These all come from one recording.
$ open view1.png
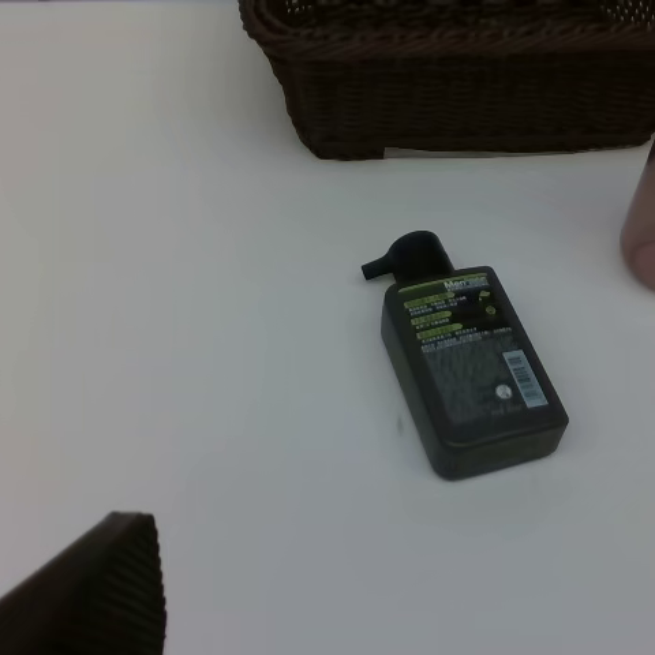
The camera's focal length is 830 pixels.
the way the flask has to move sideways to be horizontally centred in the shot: left.
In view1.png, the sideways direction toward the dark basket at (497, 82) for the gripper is right.
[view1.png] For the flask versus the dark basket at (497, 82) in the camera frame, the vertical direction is down.
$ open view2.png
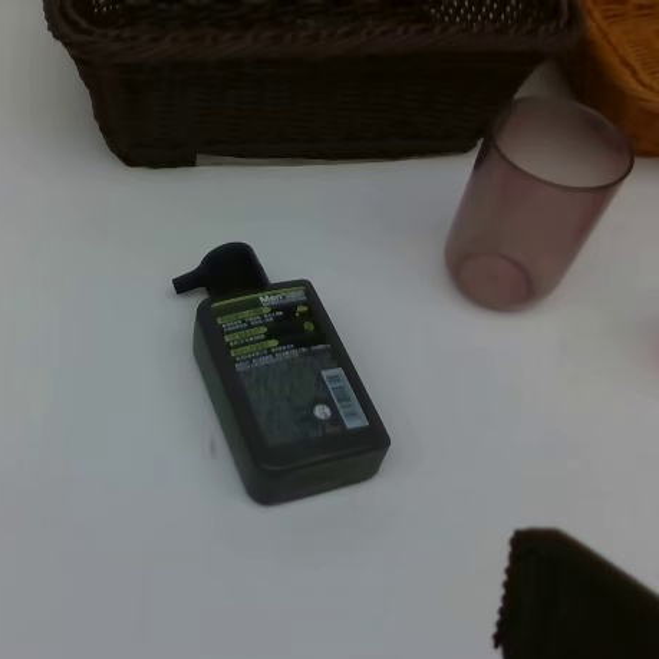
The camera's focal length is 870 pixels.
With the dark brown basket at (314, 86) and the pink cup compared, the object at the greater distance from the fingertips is the dark brown basket.
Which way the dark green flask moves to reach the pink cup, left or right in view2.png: right.
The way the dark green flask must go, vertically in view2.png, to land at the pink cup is up.
